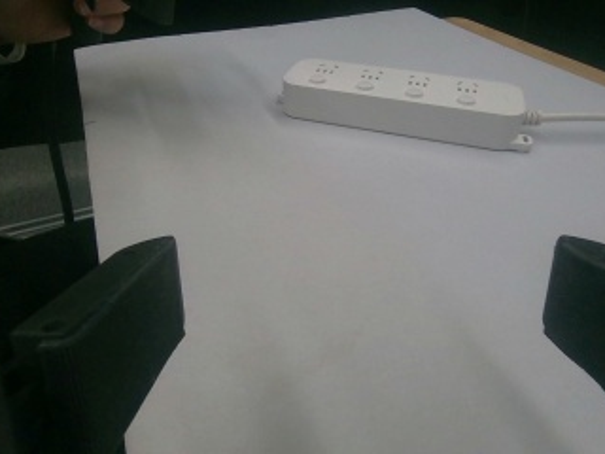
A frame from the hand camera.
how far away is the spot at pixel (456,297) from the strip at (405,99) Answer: approximately 18.0 cm
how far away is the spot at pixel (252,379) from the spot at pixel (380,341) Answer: approximately 6.1 cm
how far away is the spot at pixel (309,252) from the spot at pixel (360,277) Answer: approximately 3.3 cm
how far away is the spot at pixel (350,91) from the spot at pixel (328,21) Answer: approximately 32.0 cm
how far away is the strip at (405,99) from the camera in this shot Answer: approximately 32.6 cm
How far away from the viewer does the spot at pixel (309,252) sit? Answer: approximately 23.7 cm
